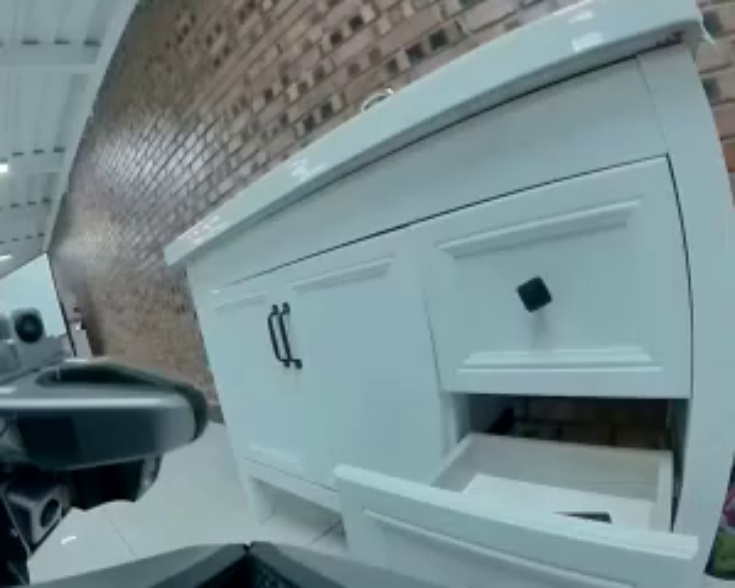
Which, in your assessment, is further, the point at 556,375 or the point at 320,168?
the point at 320,168

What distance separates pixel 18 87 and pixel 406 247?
11.025ft

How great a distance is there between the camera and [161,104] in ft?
5.47

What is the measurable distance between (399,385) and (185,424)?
44.5 centimetres

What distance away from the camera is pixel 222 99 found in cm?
137.3

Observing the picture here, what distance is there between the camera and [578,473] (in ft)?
1.39

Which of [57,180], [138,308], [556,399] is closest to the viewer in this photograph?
[556,399]

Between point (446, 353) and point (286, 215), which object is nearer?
point (446, 353)

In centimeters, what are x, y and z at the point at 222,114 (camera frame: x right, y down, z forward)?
(-53.7, -74.6, 138.5)

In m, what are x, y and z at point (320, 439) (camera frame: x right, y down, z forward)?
(-0.079, 0.272, 0.666)

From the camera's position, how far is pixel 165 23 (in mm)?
1527

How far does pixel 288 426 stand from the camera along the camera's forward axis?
2.369 feet

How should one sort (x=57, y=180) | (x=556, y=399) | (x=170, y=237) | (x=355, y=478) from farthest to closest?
(x=57, y=180) > (x=170, y=237) > (x=556, y=399) > (x=355, y=478)

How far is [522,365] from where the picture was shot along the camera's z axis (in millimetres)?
433

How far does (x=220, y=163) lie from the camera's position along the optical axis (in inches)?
56.98

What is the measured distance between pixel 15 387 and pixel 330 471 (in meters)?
0.64

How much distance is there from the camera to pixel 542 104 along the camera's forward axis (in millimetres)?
378

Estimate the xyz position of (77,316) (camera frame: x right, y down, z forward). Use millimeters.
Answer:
(-3241, 139, 3366)

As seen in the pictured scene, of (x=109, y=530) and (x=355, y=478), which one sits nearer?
(x=355, y=478)

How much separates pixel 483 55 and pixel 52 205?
486.5cm

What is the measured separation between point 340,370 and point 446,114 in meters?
0.40

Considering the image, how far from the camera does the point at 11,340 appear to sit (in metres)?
0.13

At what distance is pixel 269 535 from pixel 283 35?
1542 millimetres
